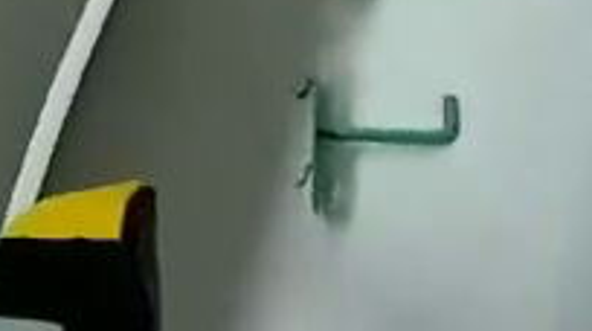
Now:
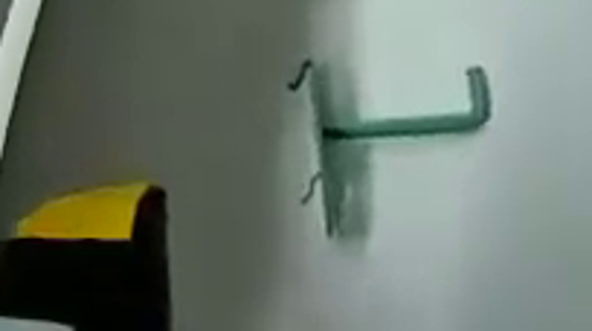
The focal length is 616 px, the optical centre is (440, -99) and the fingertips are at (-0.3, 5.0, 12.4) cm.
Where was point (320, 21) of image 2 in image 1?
[327, 52]
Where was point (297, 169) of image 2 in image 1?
[295, 158]
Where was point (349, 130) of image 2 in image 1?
[341, 133]
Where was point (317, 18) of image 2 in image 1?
[325, 50]
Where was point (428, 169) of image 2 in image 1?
[407, 171]
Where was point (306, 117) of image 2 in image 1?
[306, 120]
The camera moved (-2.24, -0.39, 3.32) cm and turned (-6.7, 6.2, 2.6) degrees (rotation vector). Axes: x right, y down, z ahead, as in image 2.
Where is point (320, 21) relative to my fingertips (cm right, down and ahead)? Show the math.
In image 1: (327, 52)
Lens distortion: small
Corrected for the turn = (327, 52) rotated by (6.7, -6.2, -2.6) degrees = (265, -13)
Shift in x = 265 - 320 = -55 px
Pixels from centre = 265 - 440 = -175 px
Depth = (focal length × move right - pixels from centre × move ahead) / shift = (616 × (-2.24) - (-175) × 3.32) / (-55) = (-1379.84 - (-581)) / (-55) = -798.84 / (-55) = 14.5 cm
Right of the camera = (x - centre x) × depth / focal length = (320 - 440) × 14.5 / 616 = -2.8 cm
Down from the camera = (y - centre y) × depth / focal length = (21 - (-99)) × 14.5 / 616 = 2.8 cm
From the fingertips = (right, down, depth) - fingertips = (-2.8, 2.8, 14.5) - (-0.3, 5.0, 12.4) = (-2.5, -2.2, 2.1) cm
Would the fingertips close on that exact spot? no
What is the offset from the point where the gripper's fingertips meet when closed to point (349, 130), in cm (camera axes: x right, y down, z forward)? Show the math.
In image 1: (341, 133)
Lens distortion: too large to triangulate
Depth ≈ 13.8 cm
Right of the camera ≈ -2.1 cm
Down from the camera ≈ 5.4 cm
From the fingertips = (right, down, depth) - fingertips = (-2.1, 5.4, 13.8) - (-0.3, 5.0, 12.4) = (-1.8, 0.4, 1.4) cm
Would the fingertips close on that exact spot? maybe
